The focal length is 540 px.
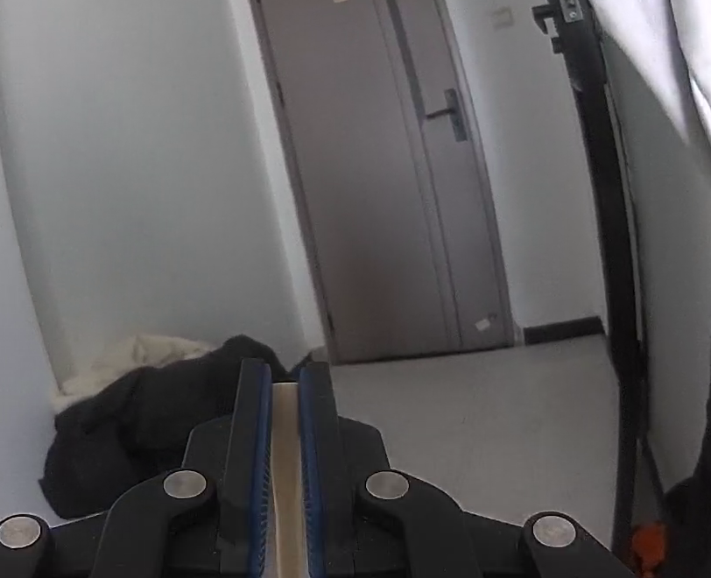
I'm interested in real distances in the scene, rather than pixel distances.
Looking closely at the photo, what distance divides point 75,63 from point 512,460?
162.8 cm

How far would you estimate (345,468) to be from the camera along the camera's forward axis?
9.1cm

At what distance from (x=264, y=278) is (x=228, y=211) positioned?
0.35m

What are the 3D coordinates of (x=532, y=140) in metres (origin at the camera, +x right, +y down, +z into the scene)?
(0.719, -0.572, 2.017)

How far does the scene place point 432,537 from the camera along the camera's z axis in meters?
0.07

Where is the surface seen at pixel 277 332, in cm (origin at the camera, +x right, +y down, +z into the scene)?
(-32.2, 18.2, 222.4)

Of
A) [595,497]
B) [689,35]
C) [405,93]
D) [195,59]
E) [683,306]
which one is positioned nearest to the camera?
[689,35]

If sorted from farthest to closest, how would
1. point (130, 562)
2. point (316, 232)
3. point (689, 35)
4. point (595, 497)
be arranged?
point (316, 232) > point (595, 497) > point (689, 35) > point (130, 562)

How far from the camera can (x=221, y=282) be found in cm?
187.0

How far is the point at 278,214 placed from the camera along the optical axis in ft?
7.73

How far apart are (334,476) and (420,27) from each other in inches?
88.29

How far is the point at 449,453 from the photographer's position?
4.978 feet

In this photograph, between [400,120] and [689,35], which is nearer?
[689,35]

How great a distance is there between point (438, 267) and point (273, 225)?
73.2cm

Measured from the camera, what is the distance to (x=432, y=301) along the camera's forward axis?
233.5cm

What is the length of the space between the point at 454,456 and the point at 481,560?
151.1 cm

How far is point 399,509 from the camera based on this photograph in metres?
0.08

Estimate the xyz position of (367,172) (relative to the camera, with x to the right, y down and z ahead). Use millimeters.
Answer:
(55, -491, 2265)

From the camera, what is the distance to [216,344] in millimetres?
1788

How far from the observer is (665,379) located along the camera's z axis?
96.4cm

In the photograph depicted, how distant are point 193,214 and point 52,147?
2.072ft

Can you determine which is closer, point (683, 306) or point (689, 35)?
point (689, 35)

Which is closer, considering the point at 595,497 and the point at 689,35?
the point at 689,35
